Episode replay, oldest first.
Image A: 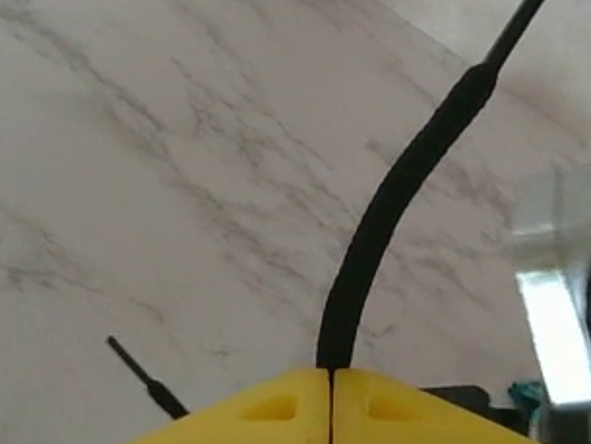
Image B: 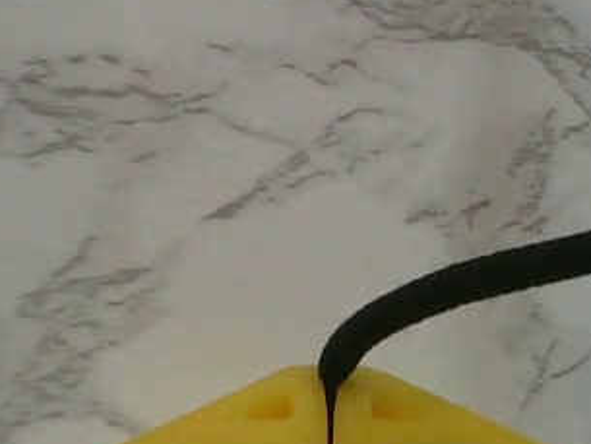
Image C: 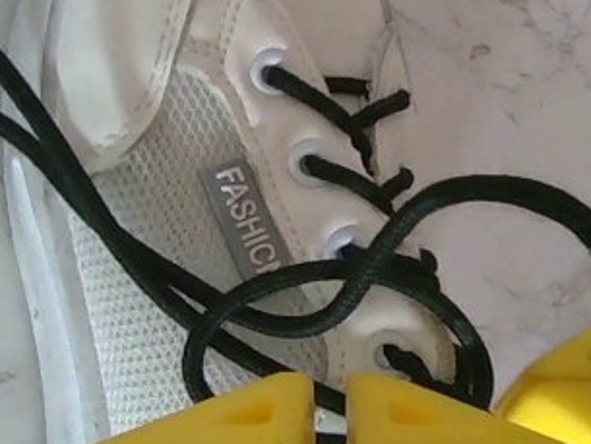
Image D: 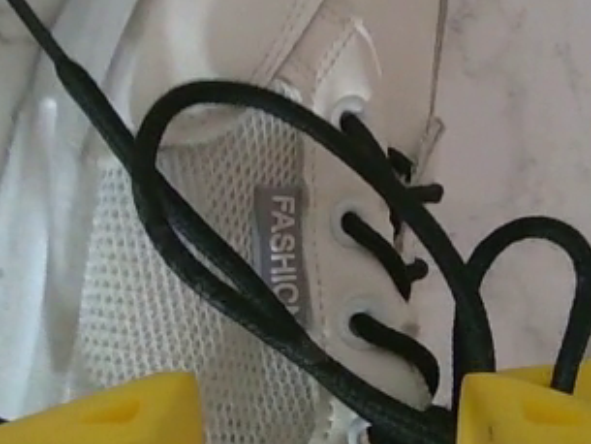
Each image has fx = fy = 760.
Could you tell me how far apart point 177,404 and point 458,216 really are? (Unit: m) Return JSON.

{"answer_m": 0.277}

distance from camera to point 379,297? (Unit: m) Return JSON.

{"answer_m": 0.144}

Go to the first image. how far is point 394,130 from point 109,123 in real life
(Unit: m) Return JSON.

{"answer_m": 0.238}

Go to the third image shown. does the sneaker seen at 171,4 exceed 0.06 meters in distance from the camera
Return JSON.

{"answer": true}

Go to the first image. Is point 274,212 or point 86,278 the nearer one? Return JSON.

{"answer": "point 86,278"}

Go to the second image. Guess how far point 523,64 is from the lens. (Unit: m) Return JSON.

{"answer_m": 0.111}

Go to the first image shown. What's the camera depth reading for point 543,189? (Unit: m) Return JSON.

{"answer_m": 0.158}

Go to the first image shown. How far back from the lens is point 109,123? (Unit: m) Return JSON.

{"answer_m": 0.402}

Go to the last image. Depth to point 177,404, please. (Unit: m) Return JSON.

{"answer_m": 0.085}

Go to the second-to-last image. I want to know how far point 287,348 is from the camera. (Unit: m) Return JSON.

{"answer_m": 0.138}

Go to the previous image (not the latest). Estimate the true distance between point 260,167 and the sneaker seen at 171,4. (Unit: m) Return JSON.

{"answer_m": 0.035}

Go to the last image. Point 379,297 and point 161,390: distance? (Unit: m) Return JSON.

{"answer_m": 0.065}

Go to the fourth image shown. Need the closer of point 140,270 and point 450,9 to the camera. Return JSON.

{"answer": "point 140,270"}

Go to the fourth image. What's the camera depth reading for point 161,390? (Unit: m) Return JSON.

{"answer_m": 0.086}

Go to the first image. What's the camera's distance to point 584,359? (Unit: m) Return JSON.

{"answer_m": 0.137}

